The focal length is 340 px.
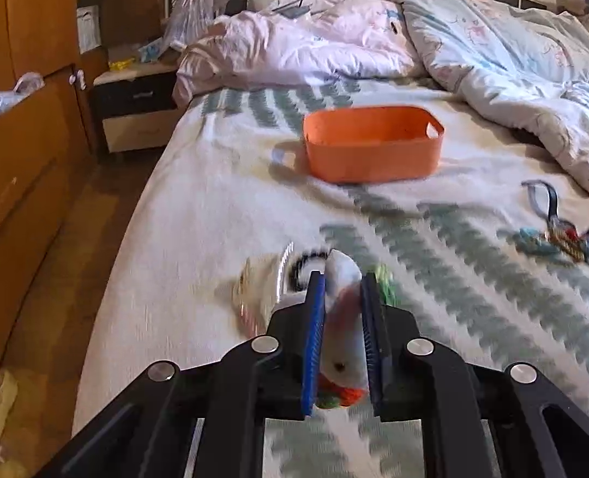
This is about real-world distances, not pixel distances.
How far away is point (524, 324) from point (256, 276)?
0.254 m

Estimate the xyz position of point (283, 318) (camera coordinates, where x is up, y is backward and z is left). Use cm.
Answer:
(-2.3, -9.6, 0.3)

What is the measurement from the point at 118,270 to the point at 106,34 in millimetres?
1615

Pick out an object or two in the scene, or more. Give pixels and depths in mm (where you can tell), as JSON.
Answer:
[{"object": "rumpled duvet", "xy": [527, 72]}, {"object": "small white fluffy duck clip", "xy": [344, 333], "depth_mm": 112}, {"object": "orange basket", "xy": [373, 143]}, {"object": "nightstand", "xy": [134, 110], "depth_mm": 1288}]

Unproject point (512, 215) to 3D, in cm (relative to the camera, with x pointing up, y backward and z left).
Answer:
(2.4, -36.8, -27.8)

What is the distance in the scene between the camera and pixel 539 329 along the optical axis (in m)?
0.236

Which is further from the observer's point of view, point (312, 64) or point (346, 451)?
point (312, 64)

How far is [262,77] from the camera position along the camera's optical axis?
0.788 m

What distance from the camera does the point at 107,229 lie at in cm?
109.6

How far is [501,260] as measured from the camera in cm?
31.1

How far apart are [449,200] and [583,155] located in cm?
30.6

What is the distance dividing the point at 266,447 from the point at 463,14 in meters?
1.317

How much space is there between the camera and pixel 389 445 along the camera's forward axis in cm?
19.7

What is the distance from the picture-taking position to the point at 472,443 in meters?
0.044

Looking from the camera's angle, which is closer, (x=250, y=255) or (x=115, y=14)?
(x=250, y=255)

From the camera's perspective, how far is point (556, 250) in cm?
29.3

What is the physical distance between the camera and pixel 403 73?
868 mm
